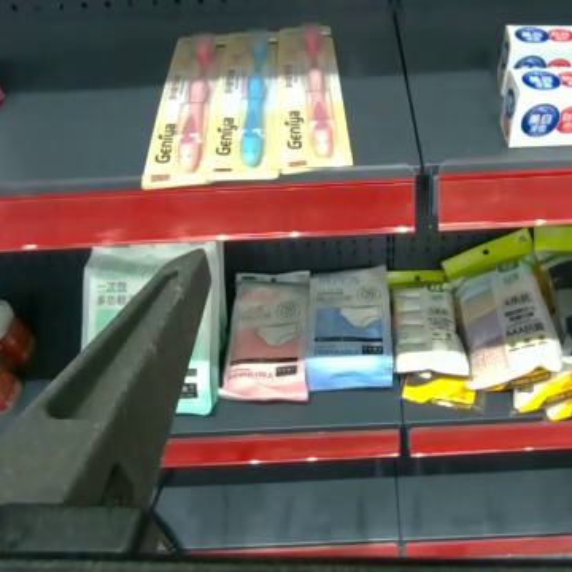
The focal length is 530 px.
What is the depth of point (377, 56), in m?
0.482
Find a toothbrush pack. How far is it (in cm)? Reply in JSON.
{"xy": [313, 143], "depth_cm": 38.0}
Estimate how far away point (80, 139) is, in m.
0.403
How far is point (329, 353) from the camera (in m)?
0.698
